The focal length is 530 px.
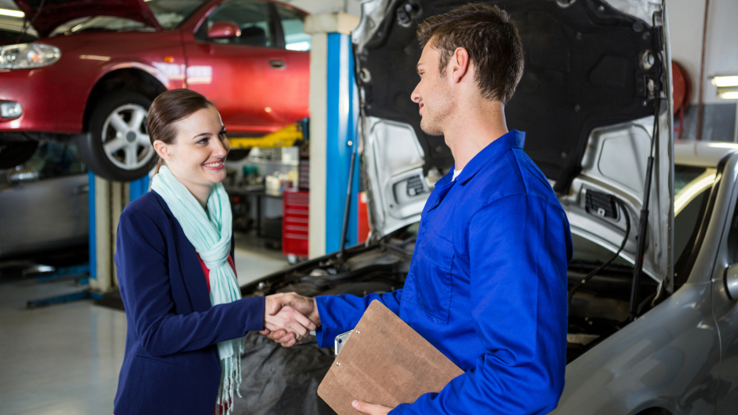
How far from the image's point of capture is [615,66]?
1.83m

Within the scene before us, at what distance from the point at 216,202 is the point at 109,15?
278 cm

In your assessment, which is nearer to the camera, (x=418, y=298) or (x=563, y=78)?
(x=418, y=298)

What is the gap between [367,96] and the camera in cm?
260

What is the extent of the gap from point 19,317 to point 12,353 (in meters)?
0.84

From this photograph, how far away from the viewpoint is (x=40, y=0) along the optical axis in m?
3.44

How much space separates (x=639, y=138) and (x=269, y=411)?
5.29 ft

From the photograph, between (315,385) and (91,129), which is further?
(91,129)

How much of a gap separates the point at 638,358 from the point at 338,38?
11.9 ft

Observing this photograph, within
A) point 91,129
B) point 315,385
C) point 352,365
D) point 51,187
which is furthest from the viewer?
point 51,187

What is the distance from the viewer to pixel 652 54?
1.70 m

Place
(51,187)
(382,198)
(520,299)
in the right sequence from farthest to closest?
(51,187) → (382,198) → (520,299)

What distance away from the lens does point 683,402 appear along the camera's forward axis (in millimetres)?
1688

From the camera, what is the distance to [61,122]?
3240 millimetres

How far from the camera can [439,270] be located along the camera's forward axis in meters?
1.03

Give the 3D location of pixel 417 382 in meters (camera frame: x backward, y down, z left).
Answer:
(-1.04, 0.34, -0.09)

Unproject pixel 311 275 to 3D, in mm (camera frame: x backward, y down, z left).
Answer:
(-2648, 339, 284)

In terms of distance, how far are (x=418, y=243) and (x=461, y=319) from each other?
0.21 meters

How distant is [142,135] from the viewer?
3598mm

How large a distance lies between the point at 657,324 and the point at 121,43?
3.53 metres

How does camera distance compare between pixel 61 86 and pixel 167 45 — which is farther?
pixel 167 45

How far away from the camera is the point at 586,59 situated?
1.88m

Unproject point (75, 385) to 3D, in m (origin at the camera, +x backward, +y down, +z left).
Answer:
(-3.34, 1.12, 1.84)
